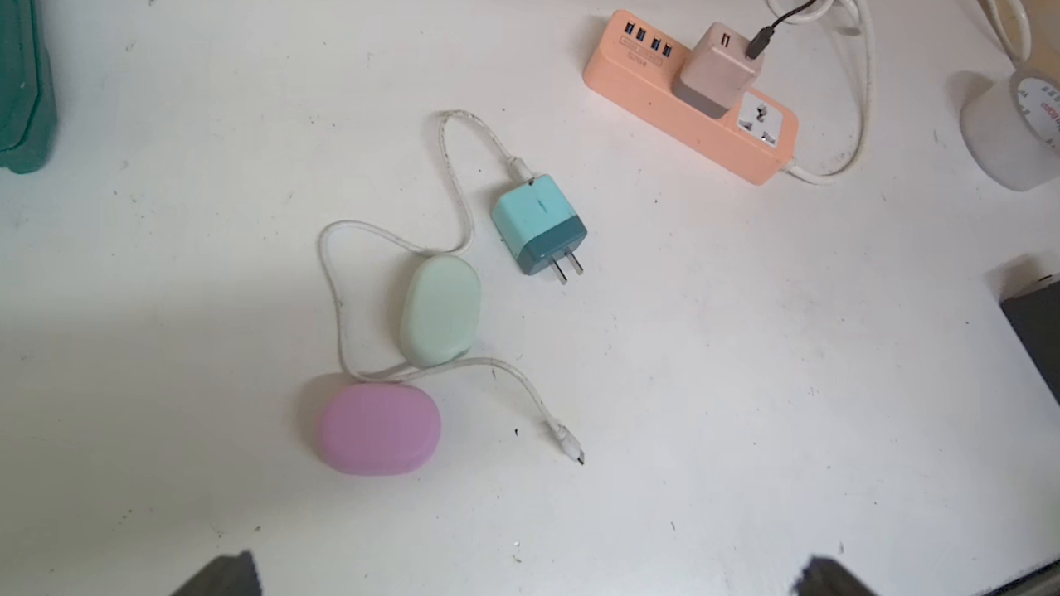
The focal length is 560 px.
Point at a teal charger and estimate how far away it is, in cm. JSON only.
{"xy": [537, 220], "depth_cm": 32.3}
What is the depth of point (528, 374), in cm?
31.7
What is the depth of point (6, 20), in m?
0.255
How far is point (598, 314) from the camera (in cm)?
34.2
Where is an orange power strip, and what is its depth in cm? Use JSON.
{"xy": [636, 60], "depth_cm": 38.5}
